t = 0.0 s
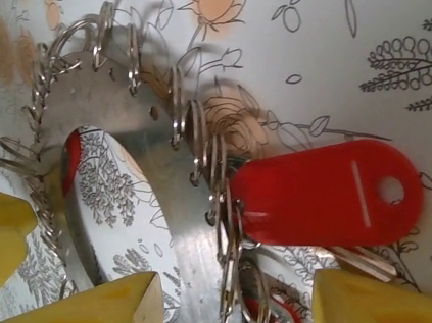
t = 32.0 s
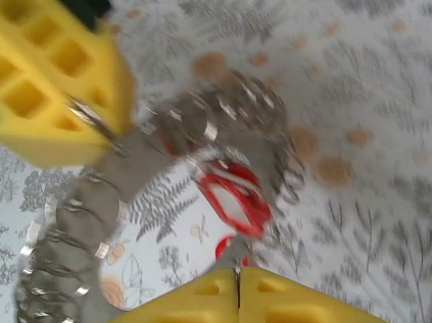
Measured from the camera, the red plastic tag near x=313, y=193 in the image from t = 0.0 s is 8.8 centimetres away.
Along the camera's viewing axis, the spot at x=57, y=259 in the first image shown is 23.3 centimetres out.
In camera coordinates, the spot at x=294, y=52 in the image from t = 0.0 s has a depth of 8.9 centimetres.
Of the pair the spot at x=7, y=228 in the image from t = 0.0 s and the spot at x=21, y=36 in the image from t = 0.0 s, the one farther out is the spot at x=21, y=36 in the image from t = 0.0 s.
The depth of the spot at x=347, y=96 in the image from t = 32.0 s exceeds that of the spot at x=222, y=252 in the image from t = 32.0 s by 4.7 centimetres.
